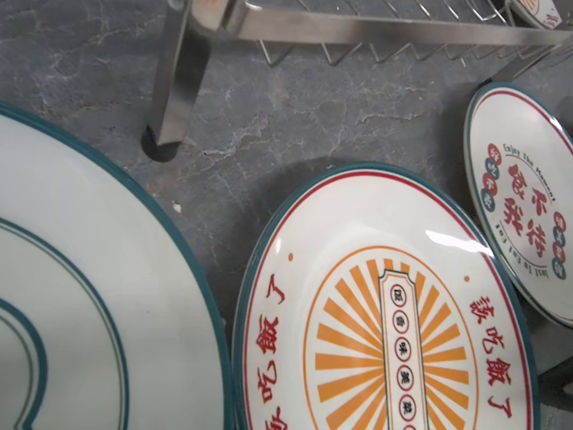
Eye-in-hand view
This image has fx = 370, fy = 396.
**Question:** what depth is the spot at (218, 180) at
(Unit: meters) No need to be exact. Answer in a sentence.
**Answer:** The z-distance from the camera to the spot at (218, 180) is 0.19 m.

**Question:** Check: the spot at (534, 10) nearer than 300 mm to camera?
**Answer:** Nope.

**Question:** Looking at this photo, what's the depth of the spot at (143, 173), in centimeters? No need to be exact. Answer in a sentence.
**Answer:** Relative to the camera, the spot at (143, 173) sits at a depth of 17 cm.

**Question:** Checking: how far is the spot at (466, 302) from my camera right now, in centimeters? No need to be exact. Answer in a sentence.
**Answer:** From where the picture was taken, the spot at (466, 302) is about 23 cm away.

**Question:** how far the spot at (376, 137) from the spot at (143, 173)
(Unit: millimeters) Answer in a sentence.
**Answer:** The spot at (376, 137) and the spot at (143, 173) sit about 155 mm from each other.

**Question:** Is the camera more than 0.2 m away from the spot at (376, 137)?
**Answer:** Yep.

